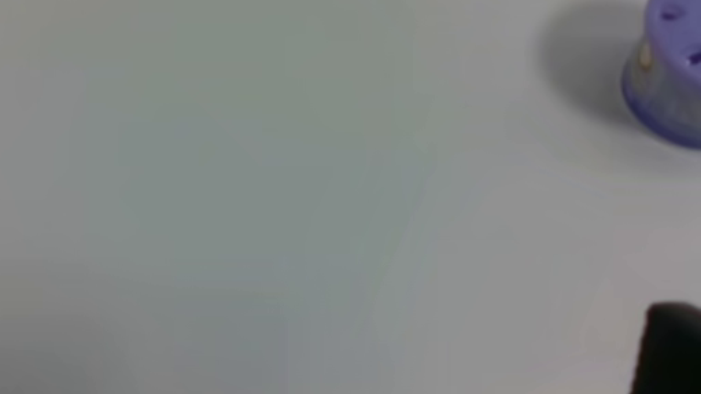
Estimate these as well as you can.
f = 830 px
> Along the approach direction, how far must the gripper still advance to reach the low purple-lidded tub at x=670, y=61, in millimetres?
234 mm.
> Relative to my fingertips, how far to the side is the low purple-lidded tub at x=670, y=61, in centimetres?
Right by 17 cm.
